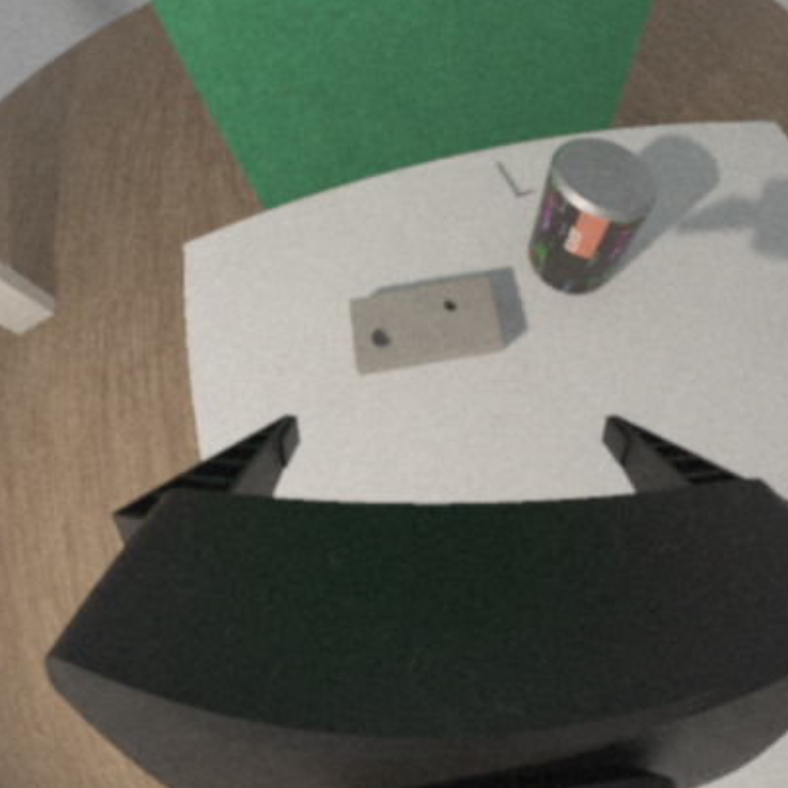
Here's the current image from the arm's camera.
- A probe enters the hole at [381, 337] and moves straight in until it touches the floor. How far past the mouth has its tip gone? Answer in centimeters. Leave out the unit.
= 0.8
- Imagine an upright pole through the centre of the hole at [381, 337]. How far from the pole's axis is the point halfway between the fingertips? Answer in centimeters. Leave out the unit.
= 10.7
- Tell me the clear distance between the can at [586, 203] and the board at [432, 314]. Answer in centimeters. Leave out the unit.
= 4.1
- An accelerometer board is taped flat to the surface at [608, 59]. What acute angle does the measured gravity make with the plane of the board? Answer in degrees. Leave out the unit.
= 0
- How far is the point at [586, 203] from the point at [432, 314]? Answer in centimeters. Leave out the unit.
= 13.6
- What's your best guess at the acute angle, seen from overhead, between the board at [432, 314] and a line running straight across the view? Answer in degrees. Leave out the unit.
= 8
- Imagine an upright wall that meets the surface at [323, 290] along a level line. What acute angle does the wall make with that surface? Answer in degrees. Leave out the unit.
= 90
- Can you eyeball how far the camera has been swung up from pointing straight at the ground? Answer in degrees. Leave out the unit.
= 16
